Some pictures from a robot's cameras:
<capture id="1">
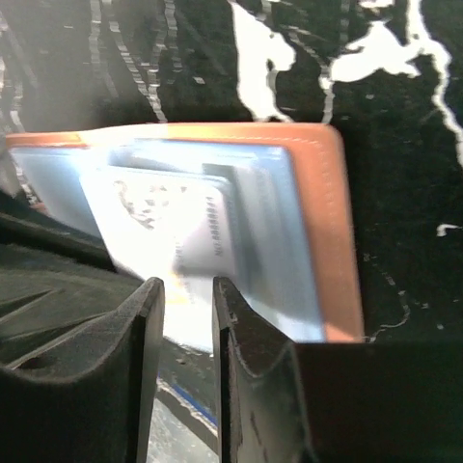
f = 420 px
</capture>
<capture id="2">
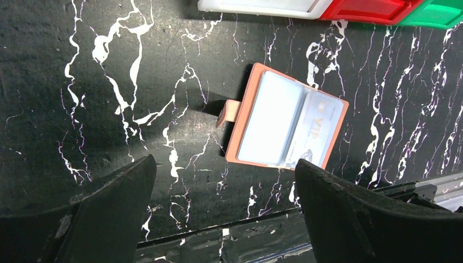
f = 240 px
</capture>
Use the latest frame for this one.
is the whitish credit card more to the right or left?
Right

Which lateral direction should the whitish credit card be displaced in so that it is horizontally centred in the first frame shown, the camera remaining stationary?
Right

